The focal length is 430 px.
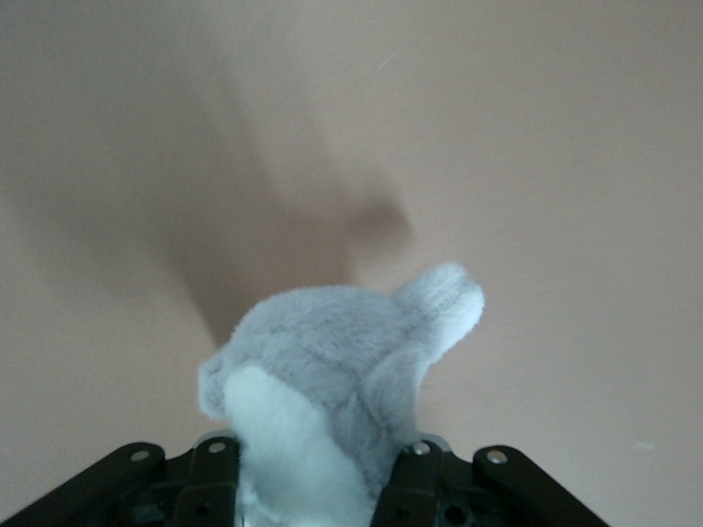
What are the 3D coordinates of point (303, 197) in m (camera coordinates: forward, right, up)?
(0.188, -0.023, 0.031)

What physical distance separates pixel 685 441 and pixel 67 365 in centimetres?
34.7

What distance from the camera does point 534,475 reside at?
10.3cm

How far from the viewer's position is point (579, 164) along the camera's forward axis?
201 millimetres

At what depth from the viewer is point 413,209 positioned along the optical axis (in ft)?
0.644

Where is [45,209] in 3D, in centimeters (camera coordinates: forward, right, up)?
(17.5, -12.9, 2.5)

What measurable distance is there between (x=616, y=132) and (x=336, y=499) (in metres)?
0.200

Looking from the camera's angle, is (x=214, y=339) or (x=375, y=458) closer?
(x=375, y=458)

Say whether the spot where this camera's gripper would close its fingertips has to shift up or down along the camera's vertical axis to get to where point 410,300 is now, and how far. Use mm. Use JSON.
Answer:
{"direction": "up", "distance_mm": 52}

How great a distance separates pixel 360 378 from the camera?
117 mm

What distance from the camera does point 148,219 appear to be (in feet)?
0.597

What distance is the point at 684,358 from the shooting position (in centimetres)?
24.2

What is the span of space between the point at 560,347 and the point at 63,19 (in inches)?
10.54

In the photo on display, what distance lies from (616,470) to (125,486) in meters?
0.276

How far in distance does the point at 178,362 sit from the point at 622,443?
0.842 feet

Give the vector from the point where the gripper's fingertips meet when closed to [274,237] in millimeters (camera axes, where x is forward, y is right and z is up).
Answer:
(27, -26, 76)

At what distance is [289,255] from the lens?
0.638 feet

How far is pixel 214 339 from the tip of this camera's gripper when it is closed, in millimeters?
73

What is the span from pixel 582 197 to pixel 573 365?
9.2cm

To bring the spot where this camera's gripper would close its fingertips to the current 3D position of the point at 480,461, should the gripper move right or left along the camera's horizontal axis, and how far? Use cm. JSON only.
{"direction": "right", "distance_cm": 4.3}

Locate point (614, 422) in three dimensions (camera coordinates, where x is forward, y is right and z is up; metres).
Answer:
(0.248, 0.152, -0.090)

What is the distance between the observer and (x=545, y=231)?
0.208m

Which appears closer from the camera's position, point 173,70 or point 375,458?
point 375,458

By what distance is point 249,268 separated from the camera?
194 millimetres

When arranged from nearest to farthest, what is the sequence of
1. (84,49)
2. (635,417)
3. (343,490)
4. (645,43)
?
(343,490)
(84,49)
(645,43)
(635,417)

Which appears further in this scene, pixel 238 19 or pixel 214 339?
pixel 214 339

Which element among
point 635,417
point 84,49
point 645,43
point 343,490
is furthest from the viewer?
point 635,417
